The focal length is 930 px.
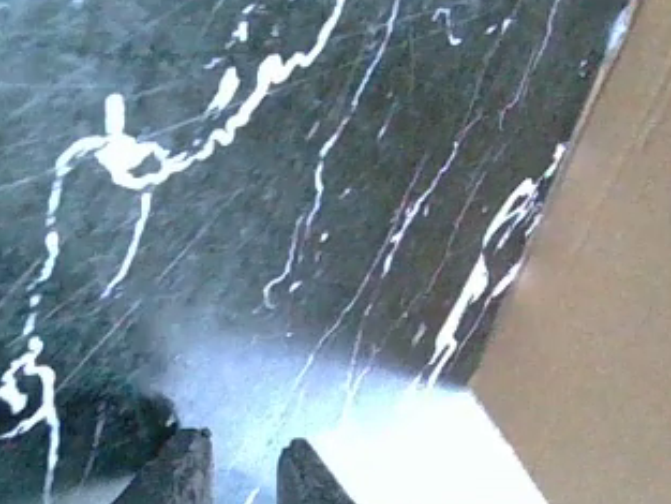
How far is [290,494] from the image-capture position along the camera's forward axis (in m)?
0.112

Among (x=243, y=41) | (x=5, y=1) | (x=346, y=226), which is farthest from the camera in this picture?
(x=346, y=226)

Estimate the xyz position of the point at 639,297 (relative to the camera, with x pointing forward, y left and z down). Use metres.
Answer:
(0.222, -0.070, 0.011)

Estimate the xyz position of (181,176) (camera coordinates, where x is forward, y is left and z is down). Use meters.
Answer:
(0.109, 0.018, -0.009)

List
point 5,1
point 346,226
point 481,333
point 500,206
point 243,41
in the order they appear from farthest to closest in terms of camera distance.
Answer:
point 481,333
point 500,206
point 346,226
point 243,41
point 5,1

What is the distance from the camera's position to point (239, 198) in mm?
123

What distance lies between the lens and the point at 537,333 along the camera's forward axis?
0.832 feet

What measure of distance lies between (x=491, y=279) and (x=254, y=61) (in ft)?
0.487

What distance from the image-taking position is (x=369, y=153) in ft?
0.486

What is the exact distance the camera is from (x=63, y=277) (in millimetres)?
100

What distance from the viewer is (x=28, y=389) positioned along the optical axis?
10.5cm

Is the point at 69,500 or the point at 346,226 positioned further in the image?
the point at 346,226

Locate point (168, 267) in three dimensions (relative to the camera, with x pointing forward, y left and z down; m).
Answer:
(0.116, 0.021, 0.002)

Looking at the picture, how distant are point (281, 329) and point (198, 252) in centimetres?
3.7

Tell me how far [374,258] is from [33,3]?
0.333 ft

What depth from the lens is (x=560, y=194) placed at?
0.240 metres

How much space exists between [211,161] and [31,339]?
0.031m

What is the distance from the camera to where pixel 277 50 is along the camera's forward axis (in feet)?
0.372

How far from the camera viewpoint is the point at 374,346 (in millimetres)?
198

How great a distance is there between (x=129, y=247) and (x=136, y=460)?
0.042 meters

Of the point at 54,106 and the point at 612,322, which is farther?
the point at 612,322
